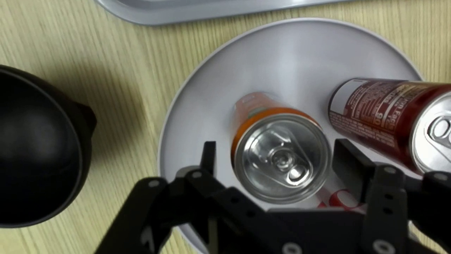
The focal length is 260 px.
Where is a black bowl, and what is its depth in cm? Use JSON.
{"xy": [38, 147], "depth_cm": 23.0}
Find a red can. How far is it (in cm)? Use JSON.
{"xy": [380, 109], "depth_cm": 16.7}
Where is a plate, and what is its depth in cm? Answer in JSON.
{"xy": [307, 52], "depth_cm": 22.6}
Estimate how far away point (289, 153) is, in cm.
14.0
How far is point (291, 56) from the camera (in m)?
0.227
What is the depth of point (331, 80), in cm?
23.5
